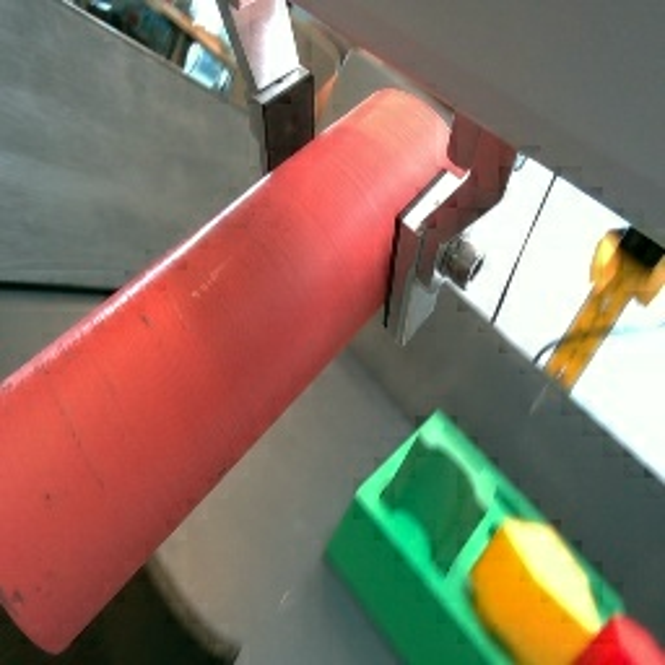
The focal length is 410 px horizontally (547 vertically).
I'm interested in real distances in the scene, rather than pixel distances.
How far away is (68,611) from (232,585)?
17.6 centimetres

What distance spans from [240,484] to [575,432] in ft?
1.27

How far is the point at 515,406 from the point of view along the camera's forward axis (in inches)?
19.56

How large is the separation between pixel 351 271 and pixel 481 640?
23.6 centimetres

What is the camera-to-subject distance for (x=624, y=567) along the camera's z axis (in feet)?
1.41

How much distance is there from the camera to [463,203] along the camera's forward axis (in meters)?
0.10

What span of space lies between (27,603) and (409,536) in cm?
25.0

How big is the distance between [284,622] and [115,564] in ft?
0.62

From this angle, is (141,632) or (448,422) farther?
(448,422)

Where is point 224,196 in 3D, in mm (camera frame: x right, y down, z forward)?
(-127, -130, 514)

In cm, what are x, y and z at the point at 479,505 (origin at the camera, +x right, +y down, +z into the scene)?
(10.3, 8.7, 26.9)

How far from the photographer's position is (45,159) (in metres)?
0.34

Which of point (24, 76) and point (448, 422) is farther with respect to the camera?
point (448, 422)

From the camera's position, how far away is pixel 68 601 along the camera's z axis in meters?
0.09

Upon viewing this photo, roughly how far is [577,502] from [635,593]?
3.14 inches

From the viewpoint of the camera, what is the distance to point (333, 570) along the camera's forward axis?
0.999ft

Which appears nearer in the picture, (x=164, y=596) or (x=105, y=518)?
(x=105, y=518)

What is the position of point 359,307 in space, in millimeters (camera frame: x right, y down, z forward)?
(10, -5, 120)

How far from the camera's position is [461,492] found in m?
0.29

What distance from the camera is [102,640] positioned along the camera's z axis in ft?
0.60

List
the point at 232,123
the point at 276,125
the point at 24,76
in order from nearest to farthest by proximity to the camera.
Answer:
the point at 276,125, the point at 24,76, the point at 232,123

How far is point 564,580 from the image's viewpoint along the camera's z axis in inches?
10.13

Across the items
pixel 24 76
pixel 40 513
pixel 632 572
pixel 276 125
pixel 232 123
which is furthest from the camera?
pixel 232 123
